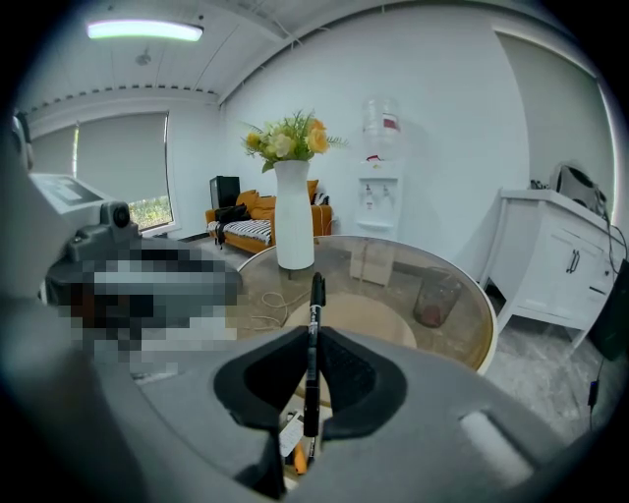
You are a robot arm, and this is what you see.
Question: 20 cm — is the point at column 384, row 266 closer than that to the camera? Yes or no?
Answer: No.

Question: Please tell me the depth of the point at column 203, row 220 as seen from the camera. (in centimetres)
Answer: Approximately 244.2 cm.

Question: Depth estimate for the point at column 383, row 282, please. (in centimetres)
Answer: Approximately 30.4 cm.

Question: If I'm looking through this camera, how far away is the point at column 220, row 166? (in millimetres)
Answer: Approximately 2426 mm.

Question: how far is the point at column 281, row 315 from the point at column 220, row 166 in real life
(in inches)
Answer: Approximately 134.2 in.

